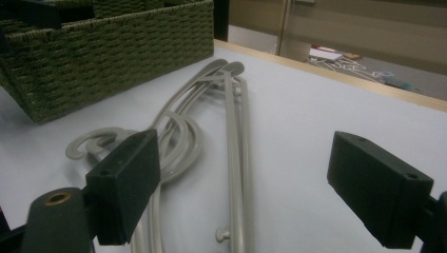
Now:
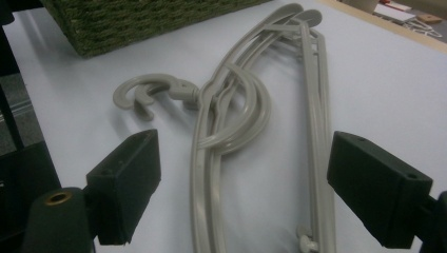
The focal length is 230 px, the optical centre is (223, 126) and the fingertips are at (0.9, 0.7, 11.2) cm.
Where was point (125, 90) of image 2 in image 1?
[78, 144]
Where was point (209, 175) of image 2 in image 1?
[151, 201]
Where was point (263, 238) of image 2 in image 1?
[202, 247]
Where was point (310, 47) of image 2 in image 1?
[233, 90]
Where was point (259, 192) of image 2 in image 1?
[198, 210]
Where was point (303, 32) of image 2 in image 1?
[225, 79]
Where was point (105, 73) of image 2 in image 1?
[60, 134]
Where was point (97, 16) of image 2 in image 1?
[51, 87]
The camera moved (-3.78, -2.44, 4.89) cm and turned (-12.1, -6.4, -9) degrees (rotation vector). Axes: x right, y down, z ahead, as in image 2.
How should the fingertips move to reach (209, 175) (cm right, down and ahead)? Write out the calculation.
Same point in image 1: (151, 201)
Lens distortion: small
Corrected for the turn = (151, 201) rotated by (12.1, 6.4, 9) degrees = (174, 140)
Shift in x = 174 - 209 = -35 px
Pixels from centre = 174 - 223 = -49 px
Depth = (focal length * move right - pixels from centre * move ahead) / shift = (230 * (-3.78) - (-49) * 4.89) / (-35) = (-869.4 - (-239.61)) / (-35) = -629.79 / (-35) = 18.0 cm
Right of the camera = (x - centre x) * depth / focal length = (209 - 223) * 18.0 / 230 = -1.1 cm
Down from the camera = (y - centre y) * depth / focal length = (175 - 126) * 18.0 / 230 = 3.8 cm
From the fingertips = (right, down, depth) - fingertips = (-1.1, 3.8, 18.0) - (0.9, 0.7, 11.2) = (-2.0, 3.1, 6.8) cm
Would the fingertips close on that exact spot? no
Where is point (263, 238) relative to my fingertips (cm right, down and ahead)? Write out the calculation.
Same point in image 1: (202, 247)
Lens distortion: small
Corrected for the turn = (202, 247) rotated by (12.1, 6.4, 9) degrees = (215, 188)
Shift in y = 188 - 238 = -50 px
Pixels from centre = 188 - 126 = 62 px
Depth = (focal length * move down - pixels from centre * move ahead) / shift = (230 * (-2.44) - 62 * 4.89) / (-50) = (-561.2 - 303.18) / (-50) = -864.38 / (-50) = 17.3 cm
Right of the camera = (x - centre x) * depth / focal length = (263 - 223) * 17.3 / 230 = 3.0 cm
Down from the camera = (y - centre y) * depth / focal length = (238 - 126) * 17.3 / 230 = 8.4 cm
From the fingertips = (right, down, depth) - fingertips = (3.0, 8.4, 17.3) - (0.9, 0.7, 11.2) = (2.1, 7.7, 6.1) cm
Would the fingertips close on that exact spot? no
